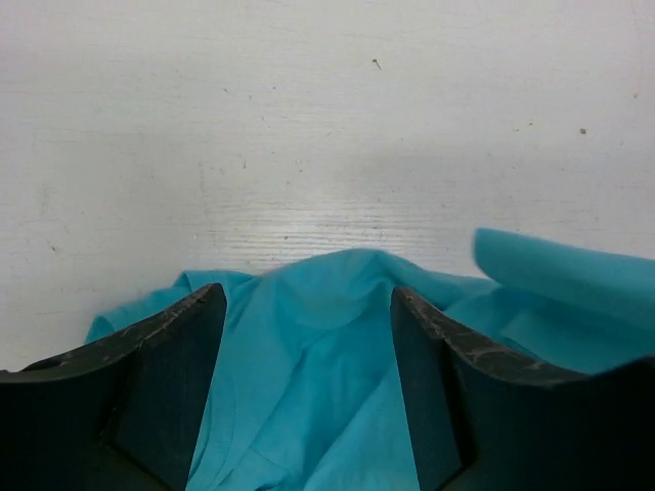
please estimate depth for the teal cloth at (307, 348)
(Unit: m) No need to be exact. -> Depth: 0.30 m.
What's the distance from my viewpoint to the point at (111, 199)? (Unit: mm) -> About 285 mm from the camera.
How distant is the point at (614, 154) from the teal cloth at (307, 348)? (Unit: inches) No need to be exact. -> Somewhere around 13 in.
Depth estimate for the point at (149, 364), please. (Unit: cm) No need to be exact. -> 9 cm.
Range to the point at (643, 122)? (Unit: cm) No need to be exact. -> 38 cm.
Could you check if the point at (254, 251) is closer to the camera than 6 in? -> No.
